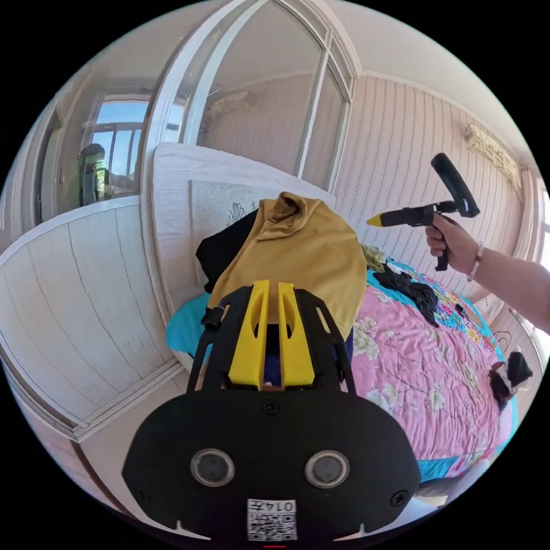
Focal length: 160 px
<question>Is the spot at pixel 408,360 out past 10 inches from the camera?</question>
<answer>yes</answer>
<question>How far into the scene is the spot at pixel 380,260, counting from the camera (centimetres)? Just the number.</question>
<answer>143</answer>
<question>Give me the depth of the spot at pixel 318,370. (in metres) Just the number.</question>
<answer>0.06</answer>
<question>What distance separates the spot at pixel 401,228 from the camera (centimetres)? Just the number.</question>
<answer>174</answer>
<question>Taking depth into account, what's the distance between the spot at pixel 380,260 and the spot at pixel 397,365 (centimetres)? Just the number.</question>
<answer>121</answer>
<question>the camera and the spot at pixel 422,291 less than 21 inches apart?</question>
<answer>no</answer>
